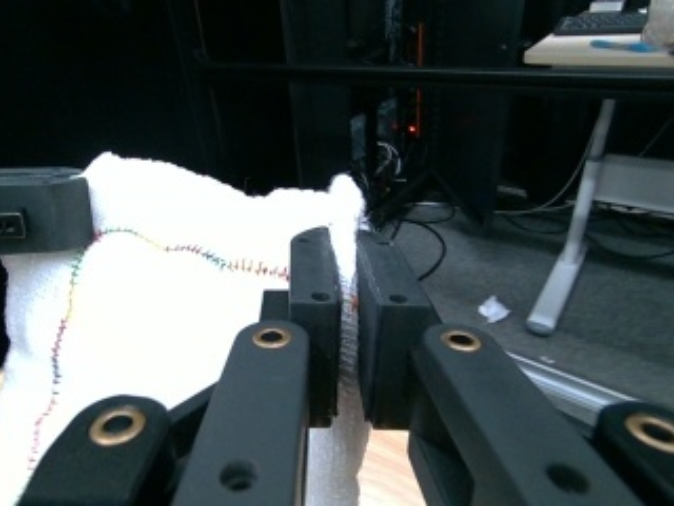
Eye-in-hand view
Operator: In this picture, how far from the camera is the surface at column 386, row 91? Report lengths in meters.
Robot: About 1.766 m from the camera.
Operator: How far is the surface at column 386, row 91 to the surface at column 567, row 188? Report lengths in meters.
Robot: 0.768 m
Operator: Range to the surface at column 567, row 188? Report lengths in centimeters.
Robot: The camera is 176.8 cm from the surface at column 567, row 188.
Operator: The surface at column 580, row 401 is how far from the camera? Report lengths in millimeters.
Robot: 1123 mm, roughly.
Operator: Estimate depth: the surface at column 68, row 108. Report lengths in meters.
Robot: Looks like 1.072 m.
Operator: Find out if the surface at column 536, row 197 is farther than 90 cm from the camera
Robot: yes
